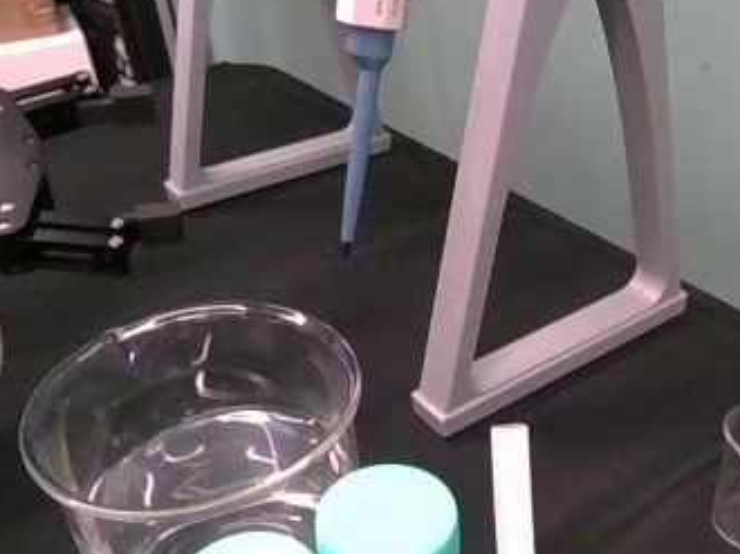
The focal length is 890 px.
How much distance separates the camera from pixel <337, 245>?

about 22.0 inches

Compute the norm of the vector from pixel <377, 151> to pixel <241, 113>.

about 5.7 inches

Verify: pixel <664, 241> has smaller depth from the camera than pixel <131, 14>. Reply YES or NO.

YES

